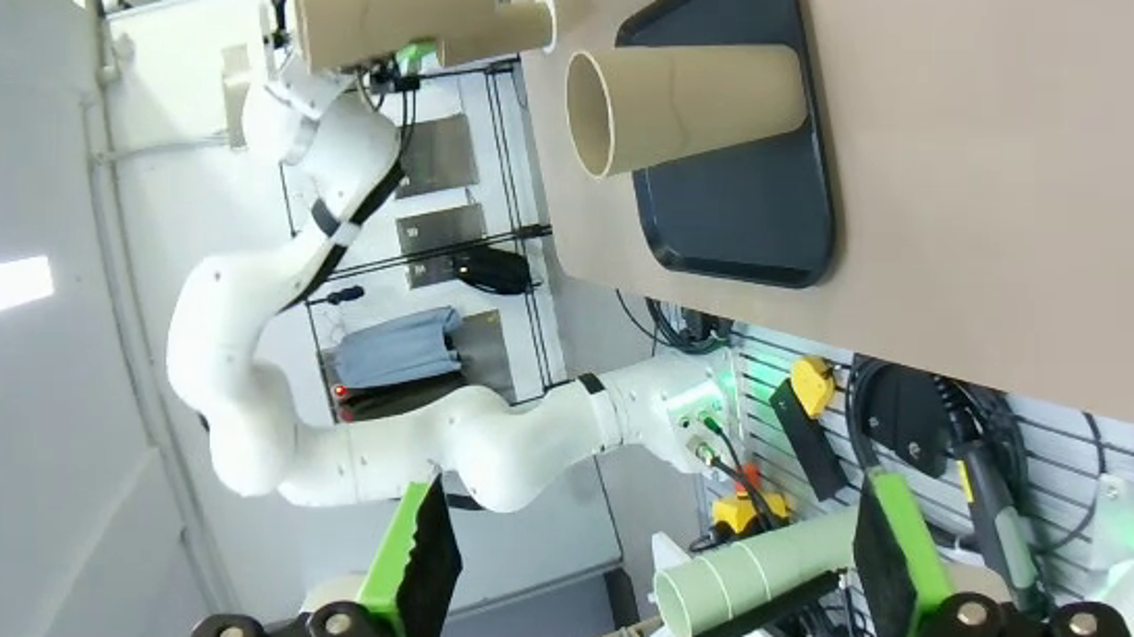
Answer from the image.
I need the width of the cup at column 646, row 108. Measure in inches. No need to be exact. Answer in a sentence. Answer: For the cup at column 646, row 108, the width is 3 inches.
Guess the length of the cup at column 646, row 108. Measure in inches. No need to be exact. Answer in a sentence. Answer: In real life, the cup at column 646, row 108 is about 7 inches long.
Compute the norm of the vector from the cup at column 646, row 108 to the black tray at column 744, row 212. Measure in inches. No need to be exact. Answer in a sentence. Answer: distance from the cup at column 646, row 108 to the black tray at column 744, row 212 is roughly 8 inches
Depth comparison between the black tray and the cup at column 646, row 108: which is farther? Answer in a sentence. Answer: Of the black tray and the cup at column 646, row 108, the one with the larger depth is the black tray.
